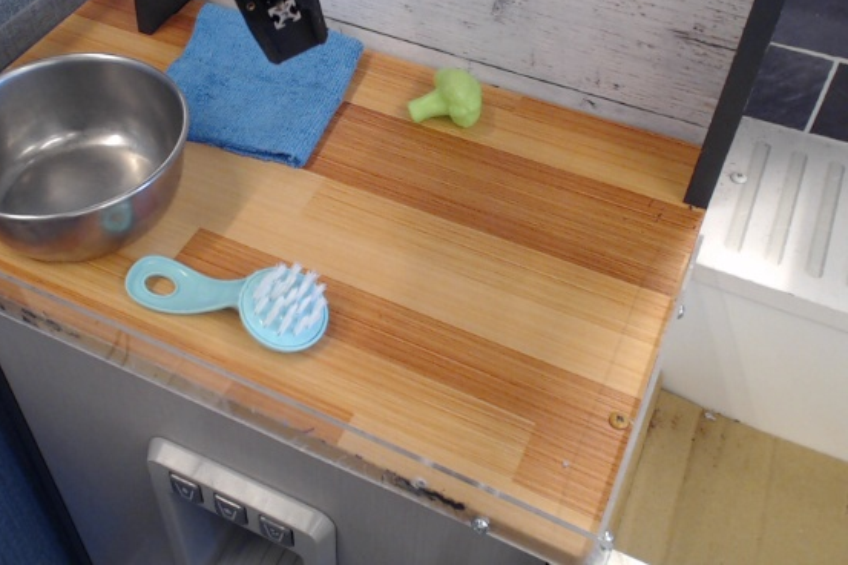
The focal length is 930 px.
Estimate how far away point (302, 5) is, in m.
0.346
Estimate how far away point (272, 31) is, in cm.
36.2
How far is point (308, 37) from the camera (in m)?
0.371
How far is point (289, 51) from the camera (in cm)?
37.3
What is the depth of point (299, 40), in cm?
37.1
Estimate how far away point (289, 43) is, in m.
0.370
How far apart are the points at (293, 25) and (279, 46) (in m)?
0.011
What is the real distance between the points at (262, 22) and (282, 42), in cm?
2.4
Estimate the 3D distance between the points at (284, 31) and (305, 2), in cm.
2.2
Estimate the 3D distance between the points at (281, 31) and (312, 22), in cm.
1.3
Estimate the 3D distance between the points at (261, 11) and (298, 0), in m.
0.014
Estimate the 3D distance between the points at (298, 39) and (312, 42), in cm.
0.6
